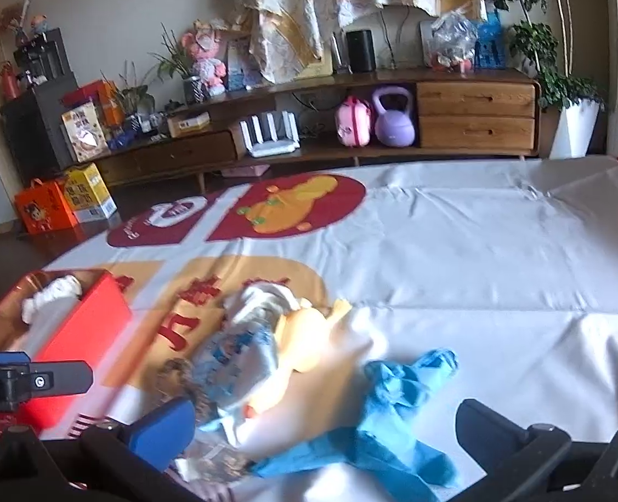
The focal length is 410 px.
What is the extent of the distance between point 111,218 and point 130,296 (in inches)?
74.90

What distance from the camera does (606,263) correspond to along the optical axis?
0.38 metres

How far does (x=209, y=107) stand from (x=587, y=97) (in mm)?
1753

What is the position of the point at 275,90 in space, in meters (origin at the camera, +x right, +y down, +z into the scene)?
(-0.156, -0.737, 1.769)

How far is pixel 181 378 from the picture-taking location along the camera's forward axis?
32.3cm

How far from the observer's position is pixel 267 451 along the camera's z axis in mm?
267

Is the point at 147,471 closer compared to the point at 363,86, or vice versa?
the point at 147,471

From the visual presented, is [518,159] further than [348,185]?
Yes

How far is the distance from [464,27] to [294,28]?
768 millimetres

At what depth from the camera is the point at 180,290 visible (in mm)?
473

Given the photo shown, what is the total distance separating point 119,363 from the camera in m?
0.38

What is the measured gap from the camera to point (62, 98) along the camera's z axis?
2.09 m

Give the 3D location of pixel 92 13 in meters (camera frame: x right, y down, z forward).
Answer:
(-1.313, -1.496, 1.926)

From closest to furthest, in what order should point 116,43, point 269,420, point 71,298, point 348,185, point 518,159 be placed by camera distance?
point 269,420
point 71,298
point 348,185
point 518,159
point 116,43

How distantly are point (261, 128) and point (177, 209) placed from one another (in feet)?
4.54

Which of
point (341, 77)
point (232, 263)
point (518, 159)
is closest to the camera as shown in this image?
point (232, 263)

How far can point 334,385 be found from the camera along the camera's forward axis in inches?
12.18

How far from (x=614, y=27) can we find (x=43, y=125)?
9.797ft

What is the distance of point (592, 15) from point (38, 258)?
3054 mm

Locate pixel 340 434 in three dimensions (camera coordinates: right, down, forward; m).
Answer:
(0.021, 0.125, 0.259)

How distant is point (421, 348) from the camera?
1.068 feet

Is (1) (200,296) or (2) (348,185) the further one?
(2) (348,185)

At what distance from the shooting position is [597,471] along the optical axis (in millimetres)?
55
